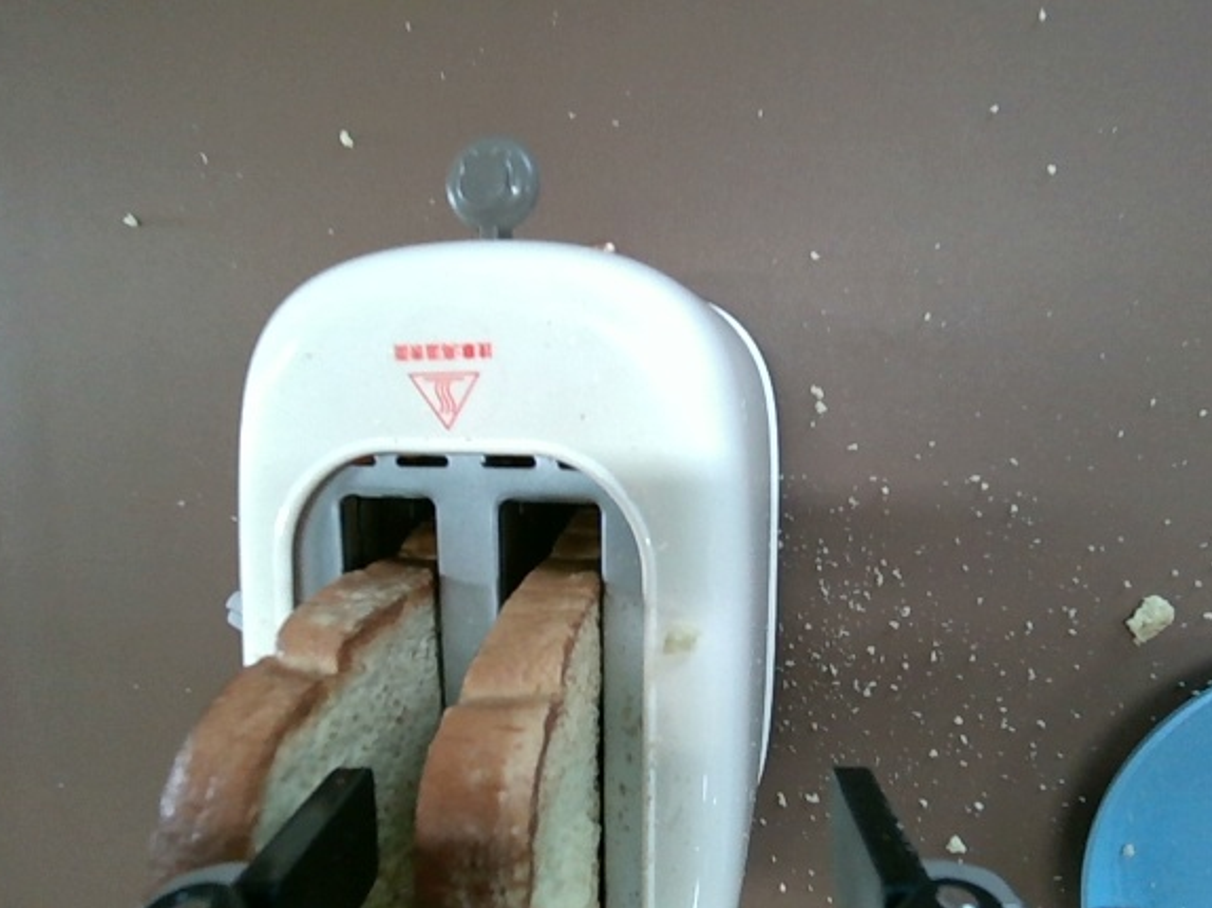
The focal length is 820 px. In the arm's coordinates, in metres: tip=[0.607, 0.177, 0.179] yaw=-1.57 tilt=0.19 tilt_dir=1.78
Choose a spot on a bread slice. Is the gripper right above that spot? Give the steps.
Bread slice: at (524, 778)
Going straight down, the gripper lands at: (604, 789)
Offset right in the image ≈ -0.005 m
Offset up in the image ≈ 0.017 m
Image right, in the arm's axes = (cos(yaw), sin(yaw)) = (cos(-1.57), sin(-1.57)) = (0.001, -1.000)
Image up, in the arm's axes = (-sin(yaw), cos(yaw)) = (1.000, 0.001)
Move = offset right × image right + offset up × image up = -0.005 × (0.001, -1.000) + 0.017 × (1.000, 0.001) = (0.017, 0.005) m
Goal = tip + move = (0.607, 0.177) + (0.017, 0.005) = (0.624, 0.182) m
Distance to move = √(0.017² + 0.005²) = 0.018 m
Lined up (within 0.02 m)? 0.018 < 0.02, so yes
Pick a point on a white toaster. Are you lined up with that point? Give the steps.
White toaster: at (512, 421)
Going straight down, the gripper lands at: (604, 789)
Offset right in the image ≈ -0.027 m
Offset up in the image ≈ 0.072 m
Image right, in the arm's axes = (cos(yaw), sin(yaw)) = (cos(-1.57), sin(-1.57)) = (0.001, -1.000)
Image up, in the arm's axes = (-sin(yaw), cos(yaw)) = (1.000, 0.001)
Move = offset right × image right + offset up × image up = -0.027 × (0.001, -1.000) + 0.072 × (1.000, 0.001) = (0.072, 0.027) m
Goal = tip + move = (0.607, 0.177) + (0.072, 0.027) = (0.679, 0.204) m
Distance to move = √(0.072² + 0.027²) = 0.077 m
Lined up (within 0.02 m)? 0.077 ≥ 0.02, so no
